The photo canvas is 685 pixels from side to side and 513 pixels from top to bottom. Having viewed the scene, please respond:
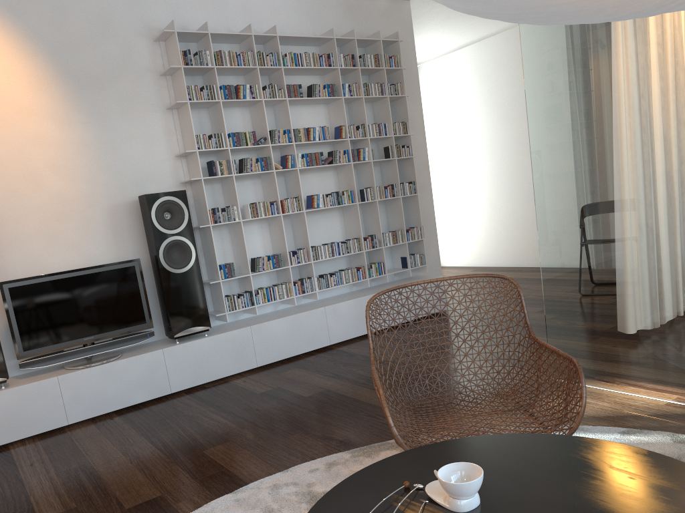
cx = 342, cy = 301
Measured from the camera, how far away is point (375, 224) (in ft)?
16.6

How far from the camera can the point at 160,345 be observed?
13.1 ft

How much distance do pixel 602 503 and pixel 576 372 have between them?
3.26 feet

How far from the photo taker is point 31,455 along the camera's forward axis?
3206mm

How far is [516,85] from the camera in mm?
6820

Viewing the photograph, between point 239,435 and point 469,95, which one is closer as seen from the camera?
point 239,435

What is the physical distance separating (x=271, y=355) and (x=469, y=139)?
4.59m

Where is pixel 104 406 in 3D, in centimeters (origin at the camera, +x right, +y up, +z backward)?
(-148, -66, -368)

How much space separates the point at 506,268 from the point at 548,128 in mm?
4636

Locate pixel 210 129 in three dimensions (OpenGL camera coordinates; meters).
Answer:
(-0.97, 1.26, -4.34)

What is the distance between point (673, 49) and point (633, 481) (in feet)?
6.42

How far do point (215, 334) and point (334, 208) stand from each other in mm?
1570

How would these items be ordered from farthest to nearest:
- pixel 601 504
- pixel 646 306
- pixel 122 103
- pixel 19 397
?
1. pixel 122 103
2. pixel 19 397
3. pixel 646 306
4. pixel 601 504

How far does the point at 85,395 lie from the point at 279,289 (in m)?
1.56

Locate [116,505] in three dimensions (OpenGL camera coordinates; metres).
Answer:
(-0.94, -0.85, -2.46)

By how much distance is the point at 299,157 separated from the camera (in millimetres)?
4537

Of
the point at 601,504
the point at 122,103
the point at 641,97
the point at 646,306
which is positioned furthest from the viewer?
the point at 122,103

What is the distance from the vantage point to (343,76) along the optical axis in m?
4.98

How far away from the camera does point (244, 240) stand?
430 centimetres

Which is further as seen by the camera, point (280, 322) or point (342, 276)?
point (342, 276)

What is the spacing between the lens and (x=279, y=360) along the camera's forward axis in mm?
4367

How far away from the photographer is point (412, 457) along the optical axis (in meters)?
1.43

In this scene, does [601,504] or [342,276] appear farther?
[342,276]
